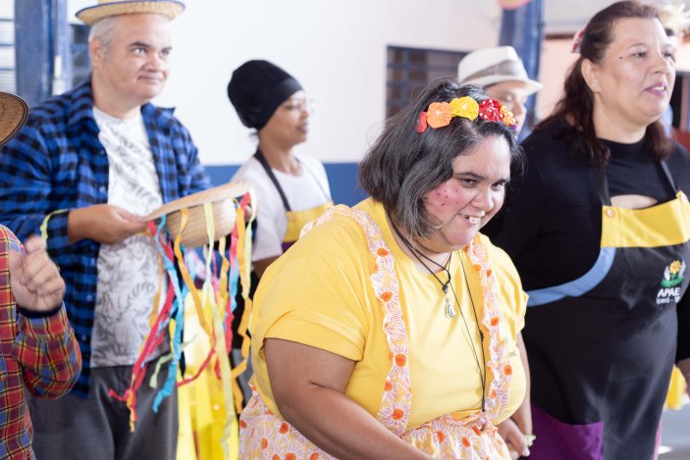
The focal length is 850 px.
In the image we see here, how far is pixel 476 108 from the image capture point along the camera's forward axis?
5.57 feet

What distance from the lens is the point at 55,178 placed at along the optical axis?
2.52m

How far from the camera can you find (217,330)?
8.60 feet

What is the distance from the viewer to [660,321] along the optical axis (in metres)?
2.32

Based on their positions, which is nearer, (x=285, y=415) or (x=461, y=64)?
(x=285, y=415)

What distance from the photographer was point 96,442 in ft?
8.42

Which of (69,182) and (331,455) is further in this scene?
(69,182)

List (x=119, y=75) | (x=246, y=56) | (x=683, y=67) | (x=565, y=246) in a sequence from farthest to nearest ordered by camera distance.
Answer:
(x=683, y=67)
(x=246, y=56)
(x=119, y=75)
(x=565, y=246)

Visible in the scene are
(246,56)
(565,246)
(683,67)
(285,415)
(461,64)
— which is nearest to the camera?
(285,415)

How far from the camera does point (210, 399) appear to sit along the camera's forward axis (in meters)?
3.38

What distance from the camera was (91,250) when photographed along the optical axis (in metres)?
2.53

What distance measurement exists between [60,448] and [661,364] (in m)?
1.74

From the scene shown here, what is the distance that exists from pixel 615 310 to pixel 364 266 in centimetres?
89

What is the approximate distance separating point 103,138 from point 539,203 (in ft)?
4.38

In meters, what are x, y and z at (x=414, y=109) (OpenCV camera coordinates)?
(0.14, -0.25, 1.76)

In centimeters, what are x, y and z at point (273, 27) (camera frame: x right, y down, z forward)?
(-61, -173, 727)

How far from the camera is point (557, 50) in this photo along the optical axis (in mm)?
10130

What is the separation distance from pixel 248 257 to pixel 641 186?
1.25 meters

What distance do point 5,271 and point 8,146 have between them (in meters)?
0.92

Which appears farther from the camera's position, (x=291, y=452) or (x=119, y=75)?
(x=119, y=75)

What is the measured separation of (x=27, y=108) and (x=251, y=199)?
1.07 m

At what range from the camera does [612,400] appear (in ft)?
7.52

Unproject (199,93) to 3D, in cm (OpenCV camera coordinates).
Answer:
(-115, -108, 674)
